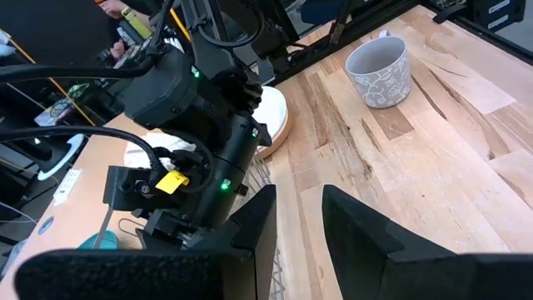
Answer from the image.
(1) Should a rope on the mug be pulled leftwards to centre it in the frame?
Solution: Yes
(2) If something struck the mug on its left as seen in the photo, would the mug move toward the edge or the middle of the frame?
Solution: The edge
